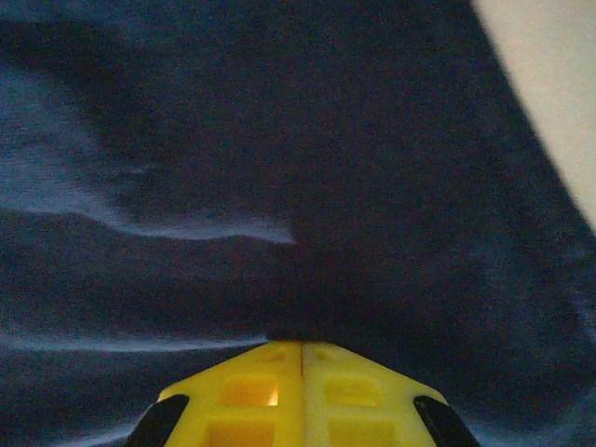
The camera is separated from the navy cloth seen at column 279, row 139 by 3.2 in.
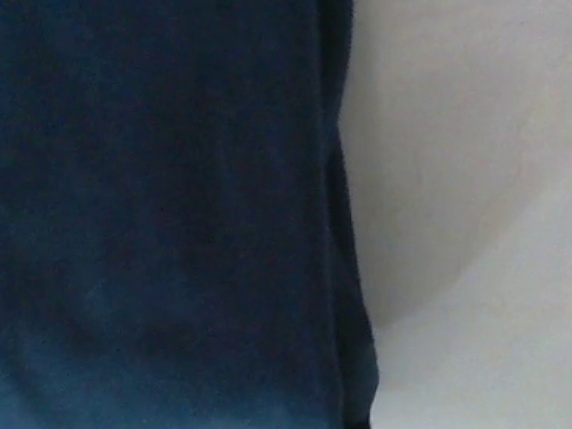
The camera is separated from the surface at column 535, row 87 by 5.6 in.
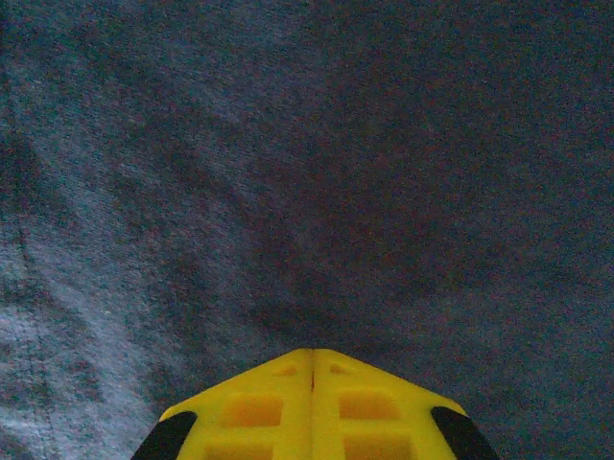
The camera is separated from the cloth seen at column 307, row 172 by 3.5 in.
